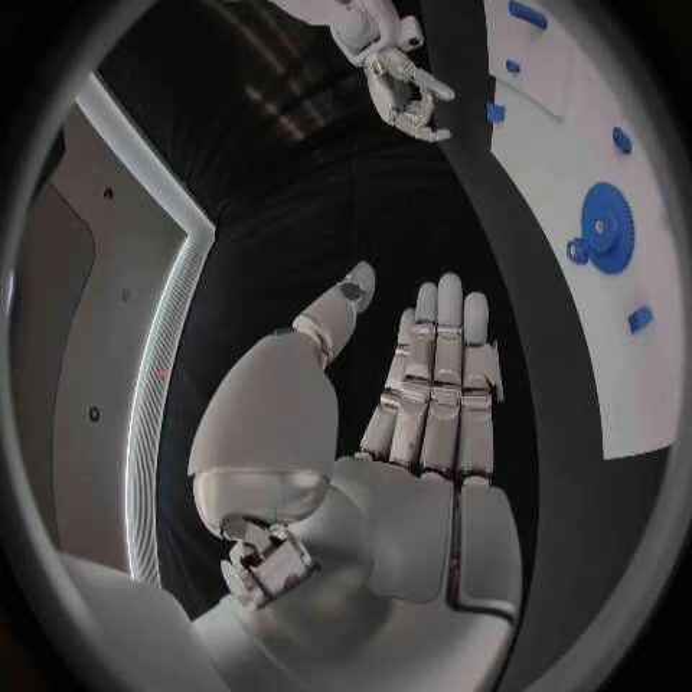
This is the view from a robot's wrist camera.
Q: Compare the spot at (x=440, y=199) with the spot at (x=192, y=320): which one is closer to the camera?
A: the spot at (x=440, y=199)
Q: Next: the spot at (x=206, y=278) or the spot at (x=222, y=228), which is closer to the camera?
A: the spot at (x=206, y=278)
Q: What's the depth of the spot at (x=199, y=165) in this frame? Use centimetres.
A: 89.3 cm
Q: Need depth of the spot at (x=291, y=157) from the camera. Use centimetres.
A: 100.1 cm
Q: So how far away from us is the spot at (x=193, y=169) in this picture? Use centimetres.
A: 90.3 cm
Q: How far does the spot at (x=440, y=199) sit from the spot at (x=192, y=320)? Use centimetres.
A: 149.5 cm
